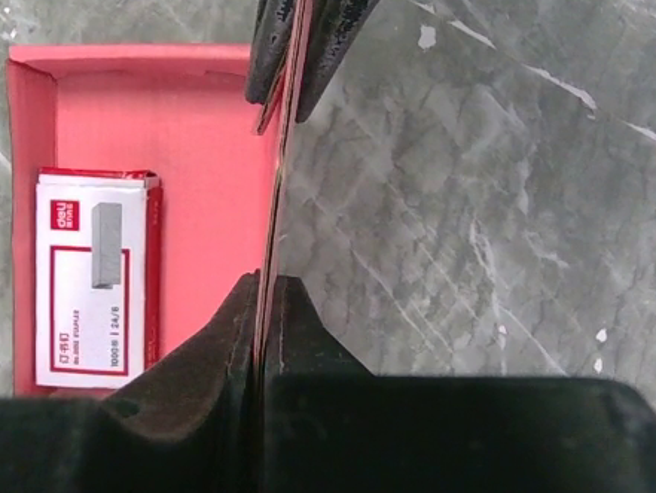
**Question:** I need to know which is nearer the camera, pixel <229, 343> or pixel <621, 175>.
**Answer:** Between pixel <229, 343> and pixel <621, 175>, the one that comes first in depth is pixel <229, 343>.

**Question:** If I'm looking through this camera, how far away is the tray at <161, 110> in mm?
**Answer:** From where the picture was taken, the tray at <161, 110> is about 217 millimeters away.

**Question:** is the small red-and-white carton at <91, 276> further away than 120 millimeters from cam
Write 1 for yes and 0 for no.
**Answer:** 1

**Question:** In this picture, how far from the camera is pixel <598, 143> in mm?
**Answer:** Seen from the camera, pixel <598, 143> lies at a depth of 227 millimeters.

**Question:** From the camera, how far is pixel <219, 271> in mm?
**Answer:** Along the camera's viewing axis, pixel <219, 271> is 227 millimeters out.

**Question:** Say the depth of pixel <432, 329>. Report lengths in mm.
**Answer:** Seen from the camera, pixel <432, 329> lies at a depth of 234 millimeters.

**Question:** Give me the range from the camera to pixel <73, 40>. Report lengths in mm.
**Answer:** Measured from the camera, pixel <73, 40> is 216 millimeters away.

